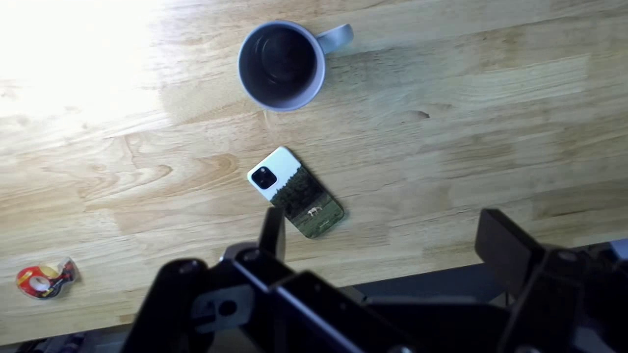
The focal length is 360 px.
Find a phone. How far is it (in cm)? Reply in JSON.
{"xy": [299, 192], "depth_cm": 53.3}
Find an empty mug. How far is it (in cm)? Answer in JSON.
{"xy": [281, 65], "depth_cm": 46.0}
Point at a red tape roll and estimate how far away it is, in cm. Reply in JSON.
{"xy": [44, 281], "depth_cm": 57.5}
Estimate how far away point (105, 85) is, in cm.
46.8
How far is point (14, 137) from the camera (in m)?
0.49
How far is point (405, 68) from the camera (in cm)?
47.6
